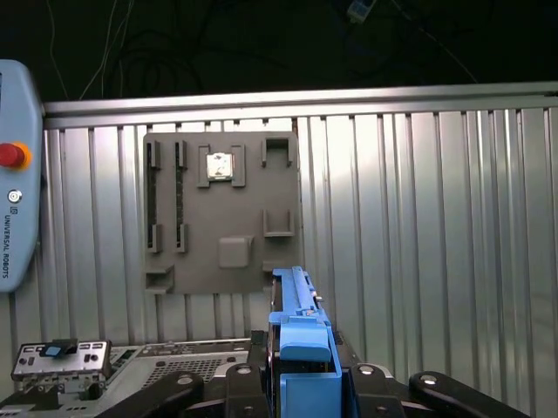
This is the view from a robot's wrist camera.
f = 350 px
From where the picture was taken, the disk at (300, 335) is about 0.12 m away.
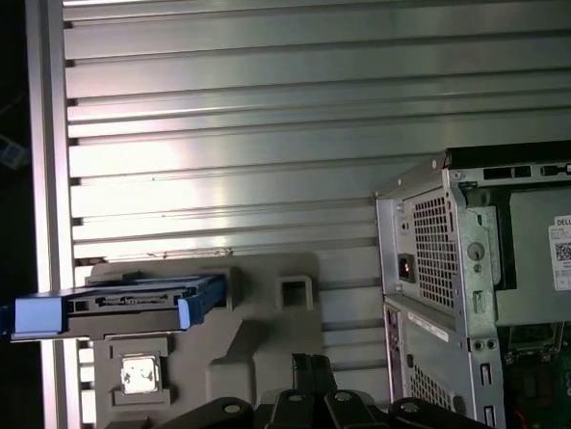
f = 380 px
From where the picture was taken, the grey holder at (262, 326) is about 0.36 m away.
